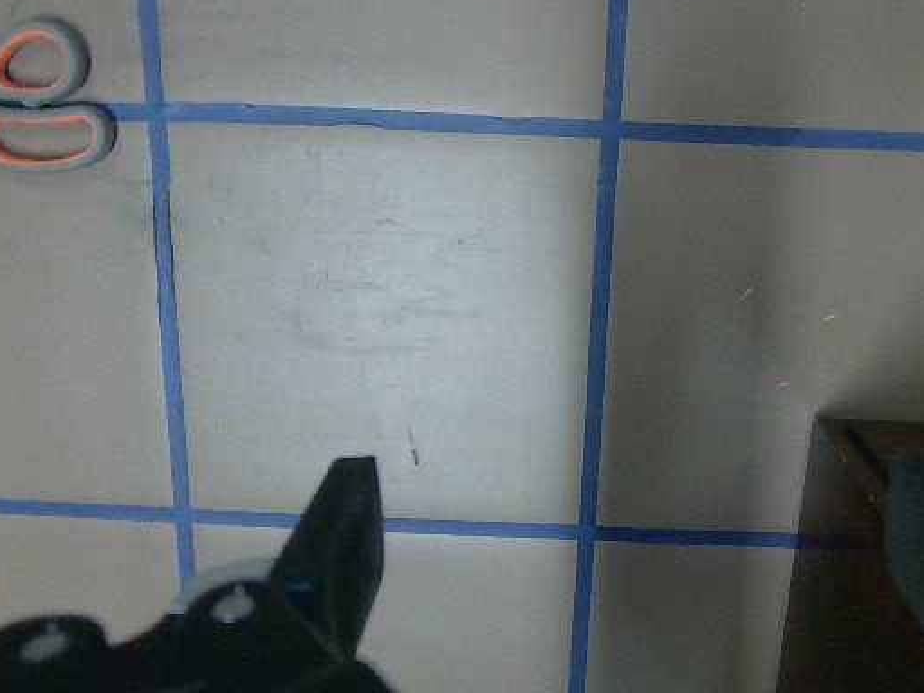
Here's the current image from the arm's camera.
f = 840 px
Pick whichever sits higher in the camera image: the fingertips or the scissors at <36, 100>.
The scissors at <36, 100>.

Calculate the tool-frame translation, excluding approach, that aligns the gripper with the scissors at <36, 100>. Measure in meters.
0.294 m to the left; 0.061 m up.

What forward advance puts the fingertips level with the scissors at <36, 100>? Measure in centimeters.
28.4 cm.

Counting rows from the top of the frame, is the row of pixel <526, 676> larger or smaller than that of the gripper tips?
Larger.

